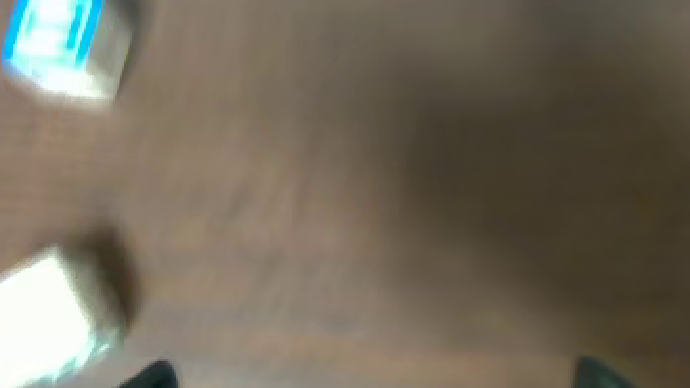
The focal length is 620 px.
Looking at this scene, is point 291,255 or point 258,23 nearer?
point 291,255

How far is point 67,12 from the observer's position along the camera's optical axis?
0.724 ft

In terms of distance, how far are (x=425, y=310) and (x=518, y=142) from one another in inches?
2.92

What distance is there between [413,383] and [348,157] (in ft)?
0.283

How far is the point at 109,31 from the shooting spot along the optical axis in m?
0.233

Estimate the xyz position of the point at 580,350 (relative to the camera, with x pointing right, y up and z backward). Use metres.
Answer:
(0.085, -0.056, -0.221)

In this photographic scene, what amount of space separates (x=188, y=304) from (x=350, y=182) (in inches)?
2.95

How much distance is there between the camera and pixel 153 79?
0.249 metres

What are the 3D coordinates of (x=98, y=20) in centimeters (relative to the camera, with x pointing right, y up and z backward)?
(-8.8, 6.2, -22.2)

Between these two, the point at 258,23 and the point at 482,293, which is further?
the point at 258,23

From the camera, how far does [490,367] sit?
220 millimetres

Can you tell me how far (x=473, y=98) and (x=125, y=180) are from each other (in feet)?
0.454

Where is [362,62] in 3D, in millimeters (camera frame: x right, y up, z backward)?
(7, 53, -248)

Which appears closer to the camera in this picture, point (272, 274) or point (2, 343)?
point (2, 343)

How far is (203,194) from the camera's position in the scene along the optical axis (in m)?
0.238

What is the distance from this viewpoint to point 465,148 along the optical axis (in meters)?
0.239

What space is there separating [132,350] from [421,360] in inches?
4.08

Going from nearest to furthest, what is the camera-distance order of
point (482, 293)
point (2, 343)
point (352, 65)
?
point (2, 343), point (482, 293), point (352, 65)

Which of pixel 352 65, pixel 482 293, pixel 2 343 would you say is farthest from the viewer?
pixel 352 65

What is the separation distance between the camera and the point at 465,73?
0.245 metres

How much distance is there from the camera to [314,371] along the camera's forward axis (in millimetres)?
222

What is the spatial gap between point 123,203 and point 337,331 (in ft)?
0.310

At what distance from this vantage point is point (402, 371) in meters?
0.221
